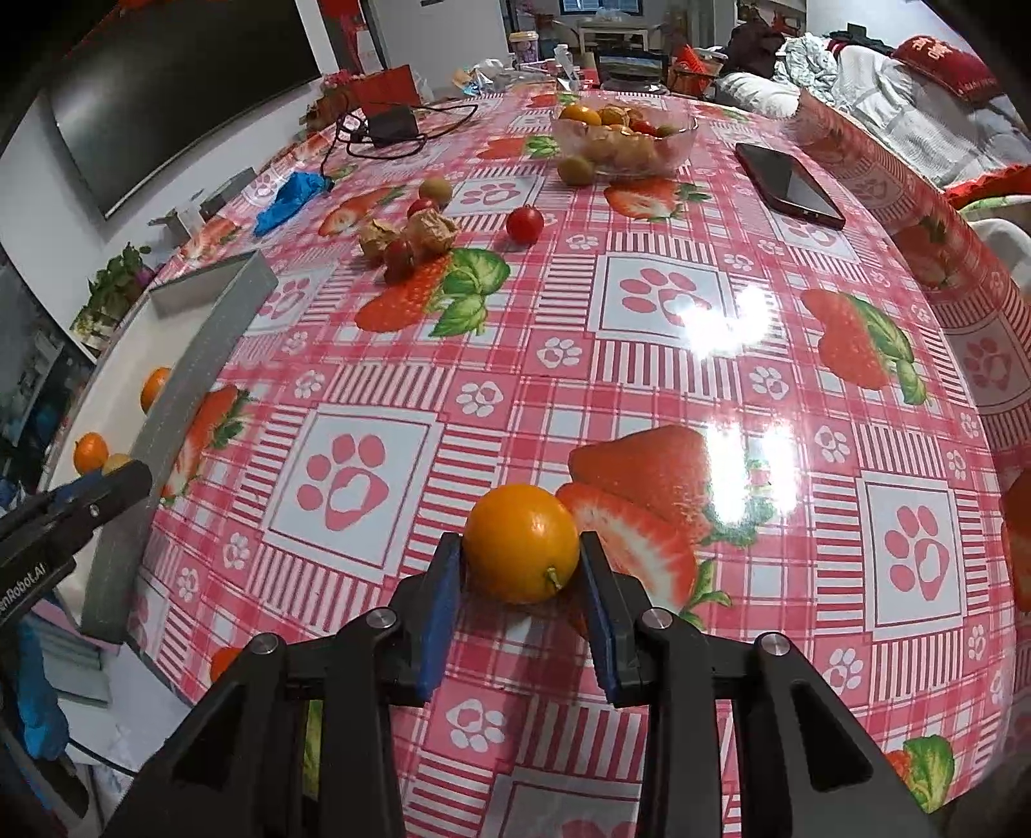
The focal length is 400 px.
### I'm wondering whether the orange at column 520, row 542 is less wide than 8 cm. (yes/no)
Yes

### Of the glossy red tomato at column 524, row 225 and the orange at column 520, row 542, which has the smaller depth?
The orange

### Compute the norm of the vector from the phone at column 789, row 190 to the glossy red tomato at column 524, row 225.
24.3 cm

